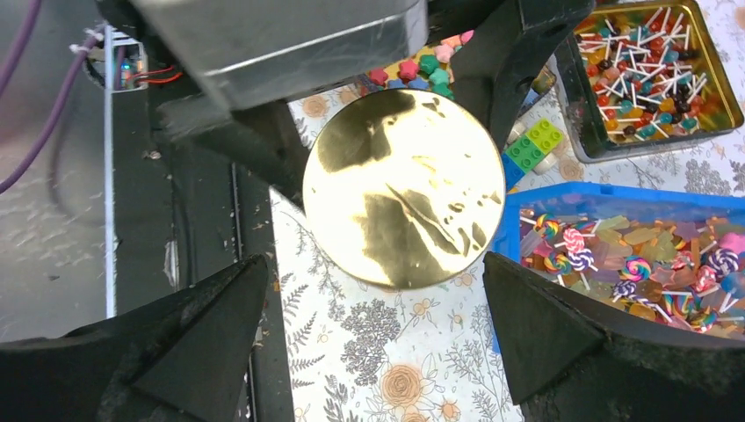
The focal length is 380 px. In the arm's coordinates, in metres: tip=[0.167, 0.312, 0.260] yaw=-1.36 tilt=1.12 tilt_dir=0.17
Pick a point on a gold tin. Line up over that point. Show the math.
Gold tin: at (404, 179)
Going straight down, the gripper lands at: (373, 262)
Gap right in the picture ≈ 0.012 m
Gap up in the picture ≈ 0.032 m
Picture right, in the arm's axes = (cos(yaw), sin(yaw)) = (cos(-1.36), sin(-1.36)) = (0.209, -0.978)
Picture up, in the arm's axes = (-sin(yaw), cos(yaw)) = (0.978, 0.209)
Move = gap right * picture right + gap up * picture up = 0.012 * (0.209, -0.978) + 0.032 * (0.978, 0.209) = (0.034, -0.005) m
Goal = tip + move = (0.167, 0.312) + (0.034, -0.005) = (0.201, 0.307) m
Length of the move = sqrt(0.034^2 + (-0.005)^2) = 0.034 m
Lined up already (within 0.02 m)? 0.034 >= 0.02, so no
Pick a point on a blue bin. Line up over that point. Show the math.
Blue bin: at (598, 201)
Going straight down, the gripper lands at: (373, 262)
Gap right in the picture ≈ 0.212 m
Gap up in the picture ≈ 0.074 m
Picture right, in the arm's axes = (cos(yaw), sin(yaw)) = (cos(-1.36), sin(-1.36)) = (0.209, -0.978)
Picture up, in the arm's axes = (-sin(yaw), cos(yaw)) = (0.978, 0.209)
Move = gap right * picture right + gap up * picture up = 0.212 * (0.209, -0.978) + 0.074 * (0.978, 0.209) = (0.117, -0.192) m
Goal = tip + move = (0.167, 0.312) + (0.117, -0.192) = (0.284, 0.120) m
Length of the move = sqrt(0.117^2 + (-0.192)^2) = 0.225 m
Lined up already (within 0.02 m)? 0.225 >= 0.02, so no
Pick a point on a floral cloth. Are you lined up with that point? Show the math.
Floral cloth: at (394, 360)
Going straight down, the gripper lands at: (373, 262)
Gap right in the picture ≈ 0.037 m
Gap up in the picture ≈ -0.069 m
Picture right, in the arm's axes = (cos(yaw), sin(yaw)) = (cos(-1.36), sin(-1.36)) = (0.209, -0.978)
Picture up, in the arm's axes = (-sin(yaw), cos(yaw)) = (0.978, 0.209)
Move = gap right * picture right + gap up * picture up = 0.037 * (0.209, -0.978) + (-0.069) * (0.978, 0.209) = (-0.060, -0.051) m
Goal = tip + move = (0.167, 0.312) + (-0.060, -0.051) = (0.107, 0.261) m
Length of the move = sqrt((-0.060)^2 + (-0.051)^2) = 0.079 m
Lined up (within 0.02 m)? 0.079 >= 0.02, so no
